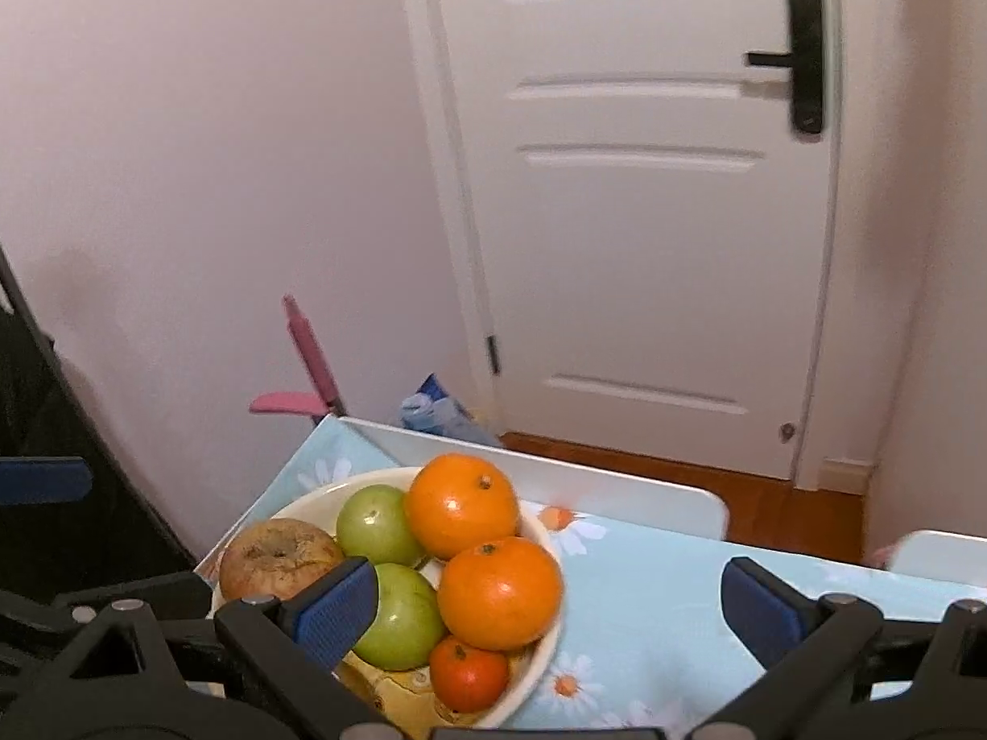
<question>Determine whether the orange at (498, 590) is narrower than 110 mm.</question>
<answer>yes</answer>
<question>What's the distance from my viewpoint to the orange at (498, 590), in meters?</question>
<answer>0.249 m or so.</answer>
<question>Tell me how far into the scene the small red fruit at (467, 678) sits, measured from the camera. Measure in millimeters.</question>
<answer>About 253 mm.</answer>
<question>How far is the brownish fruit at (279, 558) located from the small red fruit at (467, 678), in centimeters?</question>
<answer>The distance is about 11.1 cm.</answer>
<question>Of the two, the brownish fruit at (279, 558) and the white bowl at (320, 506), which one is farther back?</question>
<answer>The white bowl, by depth.</answer>
